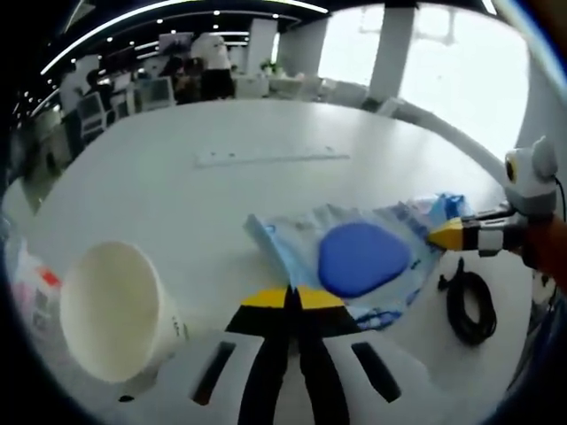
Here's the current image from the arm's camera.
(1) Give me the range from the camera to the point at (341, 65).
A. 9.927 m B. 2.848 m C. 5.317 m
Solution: B
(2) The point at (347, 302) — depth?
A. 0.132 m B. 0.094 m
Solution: A
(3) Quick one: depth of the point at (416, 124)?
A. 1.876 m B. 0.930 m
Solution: A
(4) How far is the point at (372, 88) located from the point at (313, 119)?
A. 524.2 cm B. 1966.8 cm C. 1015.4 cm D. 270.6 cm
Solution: D
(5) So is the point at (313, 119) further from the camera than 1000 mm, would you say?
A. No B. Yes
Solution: A
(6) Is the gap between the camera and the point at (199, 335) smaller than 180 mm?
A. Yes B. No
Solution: A
